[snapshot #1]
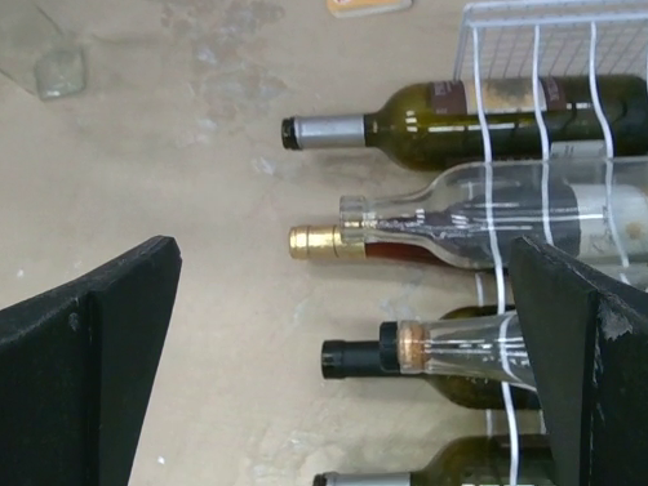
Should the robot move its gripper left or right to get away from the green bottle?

Left

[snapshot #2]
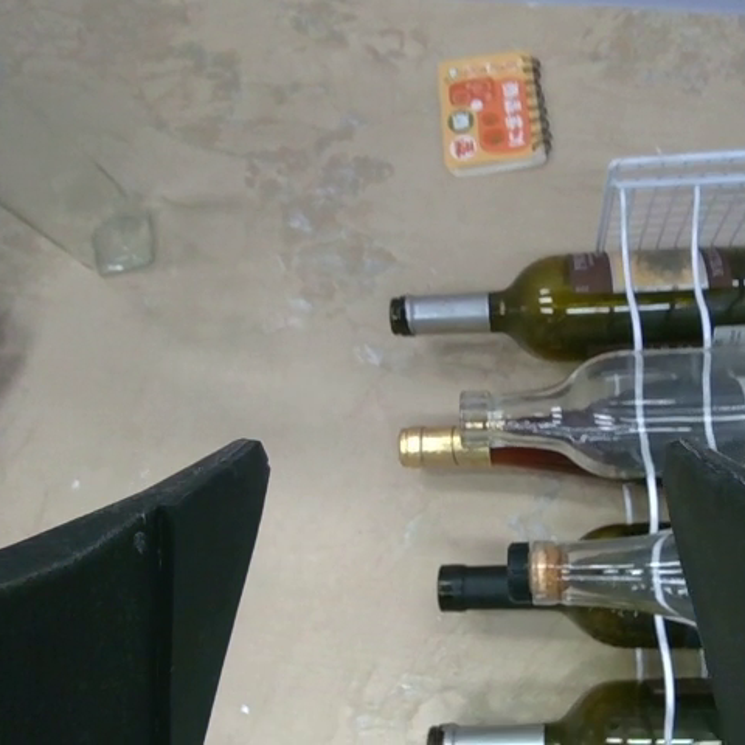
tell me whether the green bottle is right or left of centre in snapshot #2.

Right

